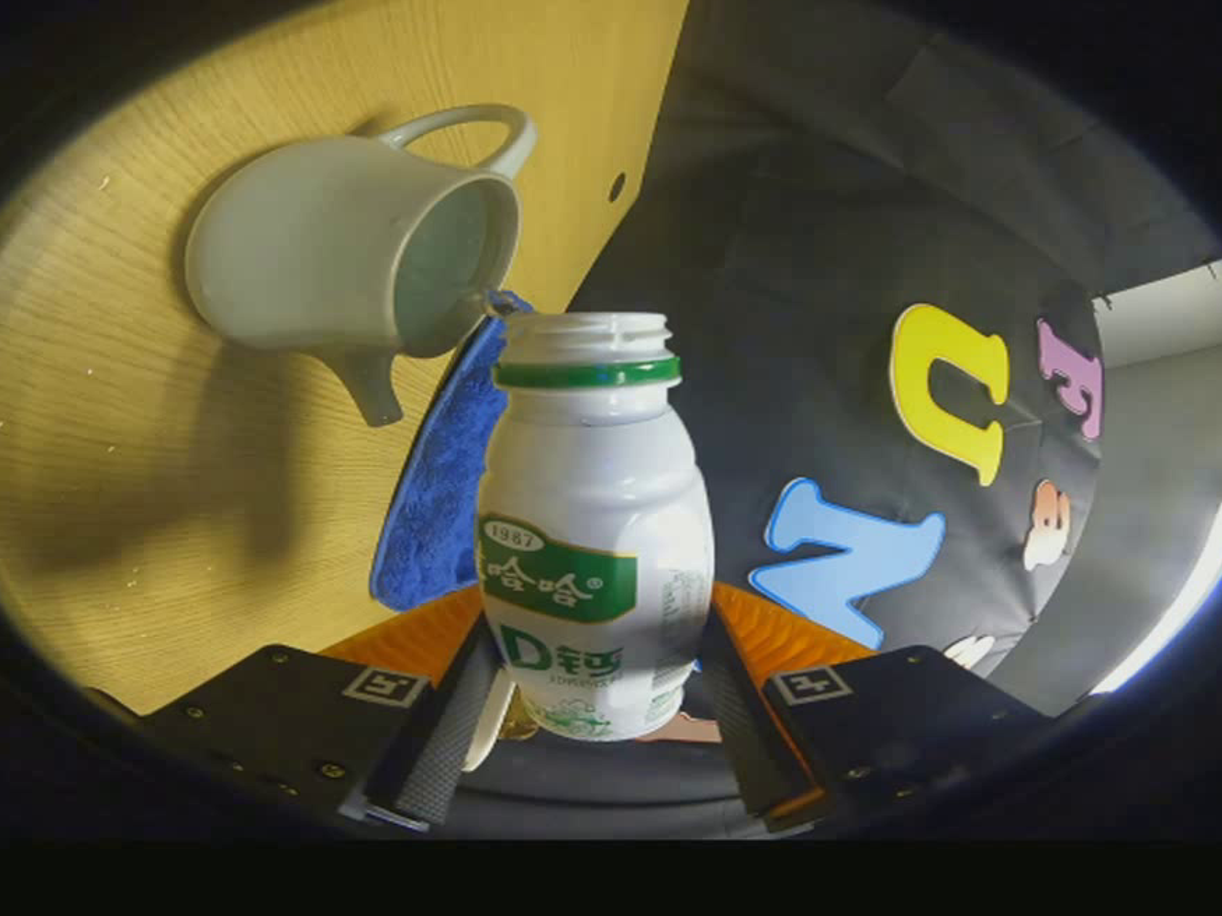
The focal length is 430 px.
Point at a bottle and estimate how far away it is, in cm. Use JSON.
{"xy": [590, 501], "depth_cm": 8.6}
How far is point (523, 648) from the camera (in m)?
0.102
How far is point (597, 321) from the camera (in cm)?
7.8
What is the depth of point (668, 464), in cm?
8.8
